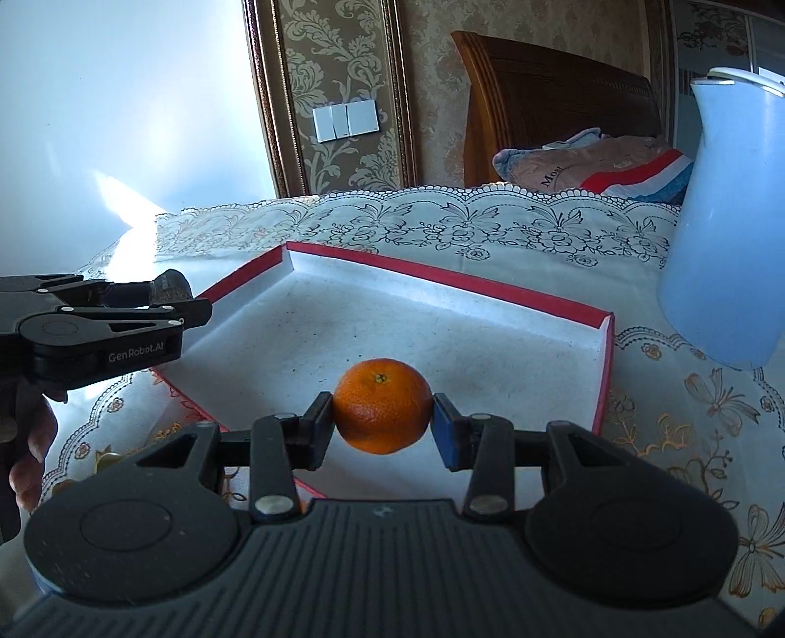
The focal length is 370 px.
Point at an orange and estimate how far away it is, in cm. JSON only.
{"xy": [382, 402], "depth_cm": 12.5}
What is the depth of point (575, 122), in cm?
116.9
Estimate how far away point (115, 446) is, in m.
0.208
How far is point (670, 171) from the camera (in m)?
1.077
